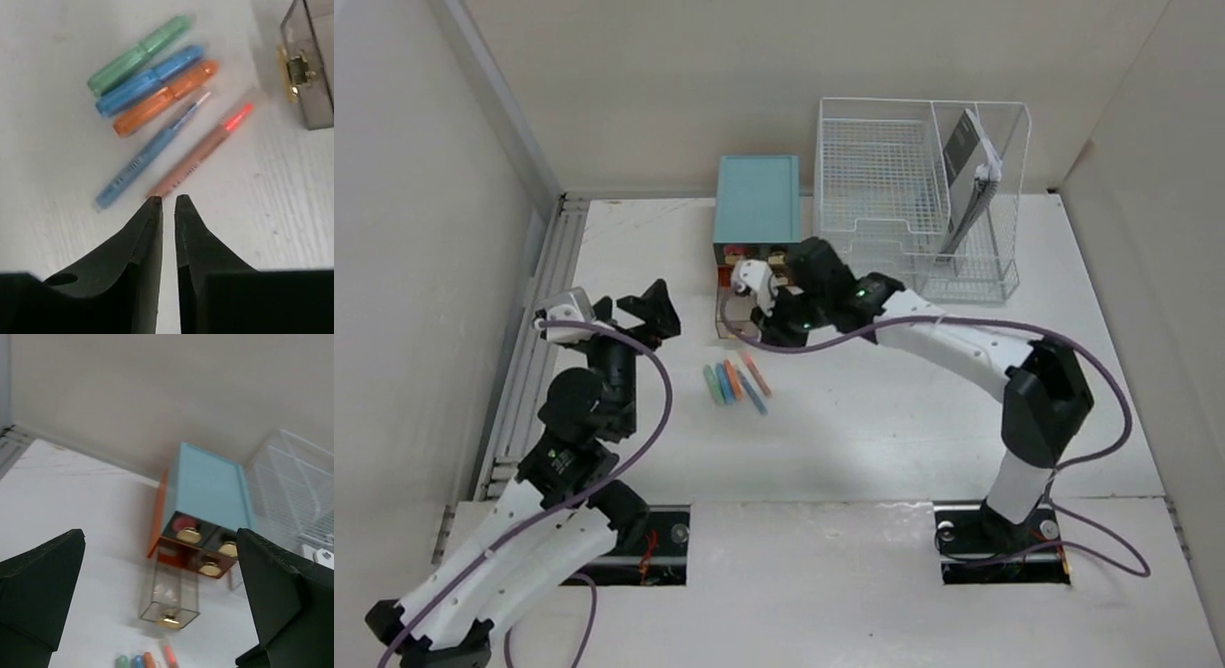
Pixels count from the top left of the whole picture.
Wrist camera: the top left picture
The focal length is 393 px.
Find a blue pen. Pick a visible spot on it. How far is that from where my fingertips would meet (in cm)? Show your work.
Where the fingertips would meet: pixel (169, 204), depth ~ 14.9 cm
Blue pen: pixel (152, 150), depth ~ 28.2 cm
Ahead = object depth - fingertip depth = 28.2 - 14.9 = 13.3 cm
Right of the fingertips ~ -1.7 cm
Down from the fingertips ~ -2.1 cm
Distance = sqrt(ahead**2 + right**2 + down**2) = sqrt(13.3**2 + (-1.7)**2 + (-2.1)**2) = 13.6 cm
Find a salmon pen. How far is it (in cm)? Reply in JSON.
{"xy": [201, 156], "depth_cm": 28.3}
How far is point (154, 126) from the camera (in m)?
0.289
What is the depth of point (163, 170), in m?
0.288
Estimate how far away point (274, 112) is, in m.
0.285
